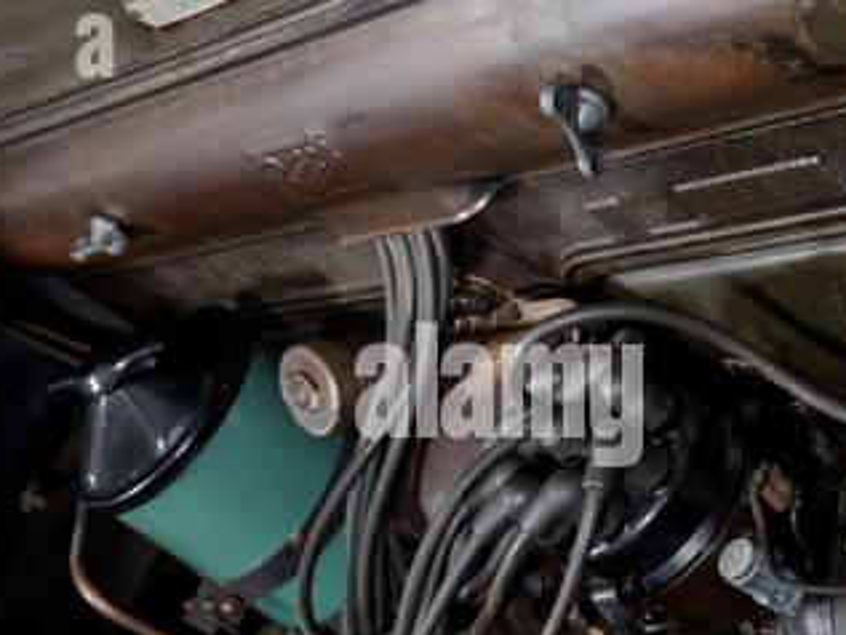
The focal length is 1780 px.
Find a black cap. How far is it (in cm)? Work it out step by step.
Location: (158, 406)
Endpoints: (84, 497), (230, 313)
Apparent span = sqrt((230 - 84)^2 + (497 - 313)^2) = 235 px
Actual span: about 11.9 cm
Depth = focal length * actual span / apparent span = 1780 * 11.9 / 235 = 90.1 cm
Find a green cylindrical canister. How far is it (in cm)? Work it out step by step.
Location: (209, 460)
Endpoints: (126, 356), (332, 612)
Apparent span = sqrt((332 - 126)^2 + (612 - 356)^2) = 329 px
Actual span: about 16.8 cm
Depth = focal length * actual span / apparent span = 1780 * 16.8 / 329 = 90.9 cm
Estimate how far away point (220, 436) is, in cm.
90.1
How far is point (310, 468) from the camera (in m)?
0.928
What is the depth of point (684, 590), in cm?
84.1
